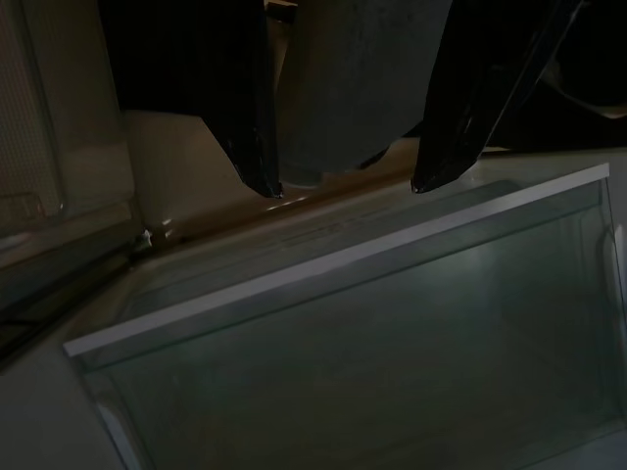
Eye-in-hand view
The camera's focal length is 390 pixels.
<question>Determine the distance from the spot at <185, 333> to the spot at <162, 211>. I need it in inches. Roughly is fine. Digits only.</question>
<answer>12</answer>
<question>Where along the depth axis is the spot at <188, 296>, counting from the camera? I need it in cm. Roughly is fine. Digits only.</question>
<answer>30</answer>
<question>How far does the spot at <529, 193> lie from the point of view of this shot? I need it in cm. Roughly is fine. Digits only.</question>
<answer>30</answer>
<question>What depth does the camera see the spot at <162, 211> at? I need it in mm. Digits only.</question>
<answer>553</answer>
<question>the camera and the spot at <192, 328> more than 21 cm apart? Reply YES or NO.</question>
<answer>YES.</answer>
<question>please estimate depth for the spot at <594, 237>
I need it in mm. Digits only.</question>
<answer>331</answer>
